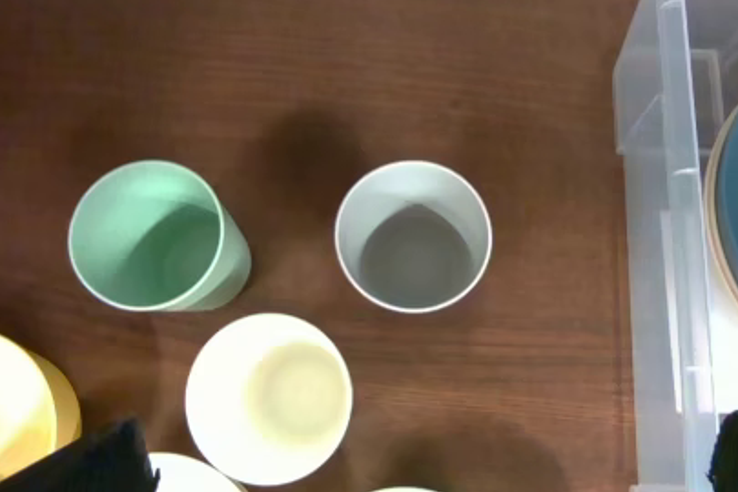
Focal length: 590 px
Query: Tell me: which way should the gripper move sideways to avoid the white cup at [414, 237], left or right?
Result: right
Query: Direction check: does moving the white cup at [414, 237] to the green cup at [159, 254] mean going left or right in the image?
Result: left
